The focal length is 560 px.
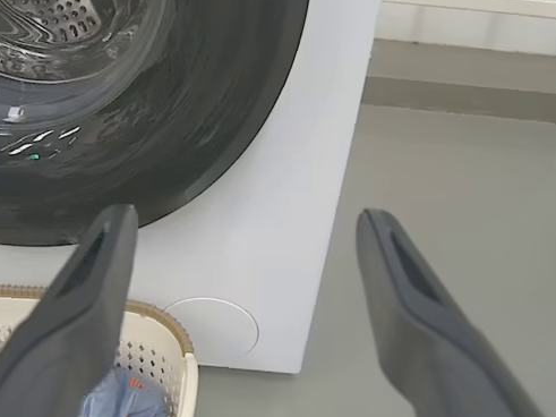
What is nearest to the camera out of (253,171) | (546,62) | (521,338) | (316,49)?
(316,49)

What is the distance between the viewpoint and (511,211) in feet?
3.20

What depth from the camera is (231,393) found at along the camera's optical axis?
2.090 feet

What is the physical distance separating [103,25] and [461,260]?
0.63 meters

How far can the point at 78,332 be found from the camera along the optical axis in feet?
0.24

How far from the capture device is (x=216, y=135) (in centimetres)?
40.0

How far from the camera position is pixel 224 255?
531 mm

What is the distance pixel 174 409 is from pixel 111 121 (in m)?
0.28

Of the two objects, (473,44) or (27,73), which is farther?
(473,44)

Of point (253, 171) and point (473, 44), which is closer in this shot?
point (253, 171)

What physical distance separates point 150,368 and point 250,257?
0.501 feet

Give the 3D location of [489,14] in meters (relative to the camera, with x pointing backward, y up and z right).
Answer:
(-1.347, 0.468, 0.511)

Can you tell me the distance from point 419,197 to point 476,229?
0.10 metres

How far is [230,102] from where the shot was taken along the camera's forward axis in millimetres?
386

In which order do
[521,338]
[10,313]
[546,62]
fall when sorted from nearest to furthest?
[10,313]
[521,338]
[546,62]

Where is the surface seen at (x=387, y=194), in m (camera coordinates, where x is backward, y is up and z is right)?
(-0.962, 0.025, 0.181)

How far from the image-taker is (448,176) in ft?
3.39

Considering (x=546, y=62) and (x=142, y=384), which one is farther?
(x=546, y=62)

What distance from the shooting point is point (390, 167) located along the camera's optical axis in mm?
1035

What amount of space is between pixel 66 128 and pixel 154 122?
3.06 inches

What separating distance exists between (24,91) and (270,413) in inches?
16.27

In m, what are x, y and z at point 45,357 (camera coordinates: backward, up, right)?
(-0.069, -0.018, -0.029)

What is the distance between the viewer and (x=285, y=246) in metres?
0.53
